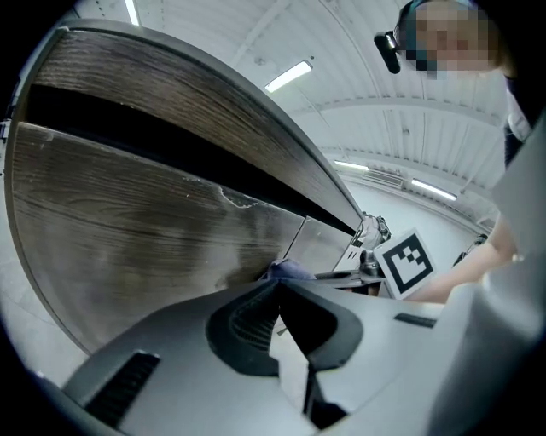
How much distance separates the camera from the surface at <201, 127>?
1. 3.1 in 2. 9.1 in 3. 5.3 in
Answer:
1. 3.1 in
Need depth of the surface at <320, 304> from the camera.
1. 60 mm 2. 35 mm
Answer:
1. 60 mm
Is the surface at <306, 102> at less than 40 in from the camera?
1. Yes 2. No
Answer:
2. No
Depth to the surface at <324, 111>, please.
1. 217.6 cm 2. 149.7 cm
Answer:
1. 217.6 cm
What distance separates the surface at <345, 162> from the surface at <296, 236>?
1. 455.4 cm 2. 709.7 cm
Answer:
1. 455.4 cm
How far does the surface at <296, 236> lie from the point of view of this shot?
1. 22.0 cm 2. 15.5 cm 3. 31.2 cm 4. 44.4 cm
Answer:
1. 22.0 cm
